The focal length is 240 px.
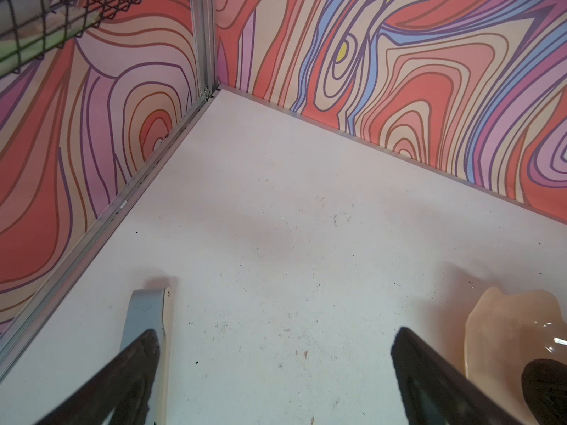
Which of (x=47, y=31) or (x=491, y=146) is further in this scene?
(x=491, y=146)

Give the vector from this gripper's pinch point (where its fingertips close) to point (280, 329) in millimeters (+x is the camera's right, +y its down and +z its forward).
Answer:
(0, 96, 224)

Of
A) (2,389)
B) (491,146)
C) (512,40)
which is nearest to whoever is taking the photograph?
(2,389)

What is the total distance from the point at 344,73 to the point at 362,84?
0.044 meters

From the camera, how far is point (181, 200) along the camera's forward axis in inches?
14.78

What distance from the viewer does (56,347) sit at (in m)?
0.258

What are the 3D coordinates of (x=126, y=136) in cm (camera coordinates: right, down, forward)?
(-26.0, -11.7, 38.1)

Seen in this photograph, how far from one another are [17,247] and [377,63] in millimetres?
607

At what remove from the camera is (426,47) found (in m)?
0.418

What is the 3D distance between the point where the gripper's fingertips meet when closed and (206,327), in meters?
0.242

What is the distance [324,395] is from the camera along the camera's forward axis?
295 mm

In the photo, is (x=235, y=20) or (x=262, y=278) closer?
(x=262, y=278)

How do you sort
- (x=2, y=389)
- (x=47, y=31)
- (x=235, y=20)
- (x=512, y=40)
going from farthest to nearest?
(x=235, y=20)
(x=512, y=40)
(x=2, y=389)
(x=47, y=31)

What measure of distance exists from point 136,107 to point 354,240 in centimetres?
41.8

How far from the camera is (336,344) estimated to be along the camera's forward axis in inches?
12.81

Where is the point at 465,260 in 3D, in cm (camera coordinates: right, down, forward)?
(32.4, 8.0, 44.0)

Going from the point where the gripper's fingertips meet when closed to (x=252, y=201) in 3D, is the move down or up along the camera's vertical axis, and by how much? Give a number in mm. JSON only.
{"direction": "up", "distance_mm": 67}

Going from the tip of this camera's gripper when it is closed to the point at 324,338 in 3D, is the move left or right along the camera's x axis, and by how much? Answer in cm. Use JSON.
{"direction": "right", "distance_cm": 6.0}

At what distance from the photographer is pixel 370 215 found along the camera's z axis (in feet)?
1.457

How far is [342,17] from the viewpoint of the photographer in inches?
16.38

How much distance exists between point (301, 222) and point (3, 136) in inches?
14.41

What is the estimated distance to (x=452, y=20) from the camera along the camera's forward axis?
38.5cm

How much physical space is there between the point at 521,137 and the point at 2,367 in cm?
85.7

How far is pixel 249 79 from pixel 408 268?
488mm

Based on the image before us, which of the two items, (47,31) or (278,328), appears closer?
(47,31)

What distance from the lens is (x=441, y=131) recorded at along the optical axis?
51.2 cm

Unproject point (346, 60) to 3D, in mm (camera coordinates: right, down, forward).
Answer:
(122, -275, 462)
